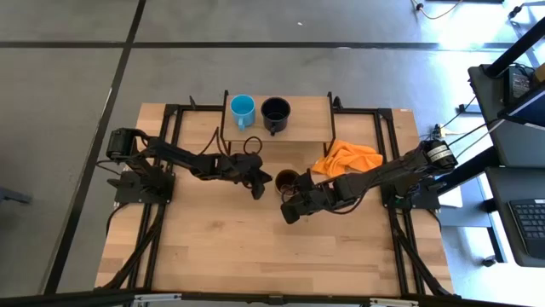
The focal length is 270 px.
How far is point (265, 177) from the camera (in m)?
0.96
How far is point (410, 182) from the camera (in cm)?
86.0
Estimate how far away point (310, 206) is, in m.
0.70
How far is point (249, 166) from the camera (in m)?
0.89
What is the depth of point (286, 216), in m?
0.80
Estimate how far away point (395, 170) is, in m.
0.66
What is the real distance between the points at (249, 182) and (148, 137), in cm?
35.7
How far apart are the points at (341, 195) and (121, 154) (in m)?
0.57
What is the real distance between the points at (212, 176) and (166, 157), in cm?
15.3
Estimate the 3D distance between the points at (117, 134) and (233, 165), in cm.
31.4
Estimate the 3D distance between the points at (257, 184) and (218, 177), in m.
0.13
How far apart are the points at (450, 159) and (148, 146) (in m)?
0.76
